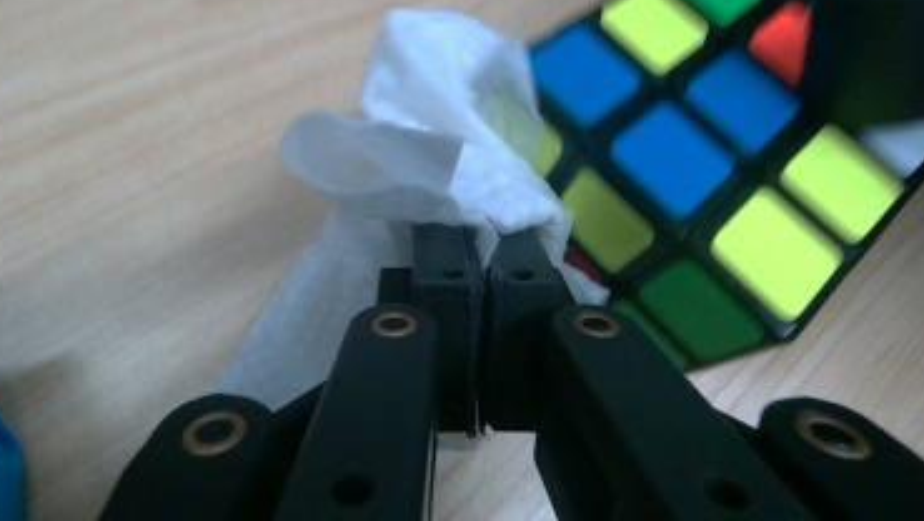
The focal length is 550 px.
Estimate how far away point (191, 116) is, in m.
0.137
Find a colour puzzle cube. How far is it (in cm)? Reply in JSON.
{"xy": [732, 201], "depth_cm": 7.8}
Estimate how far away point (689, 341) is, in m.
0.083
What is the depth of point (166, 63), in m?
0.143
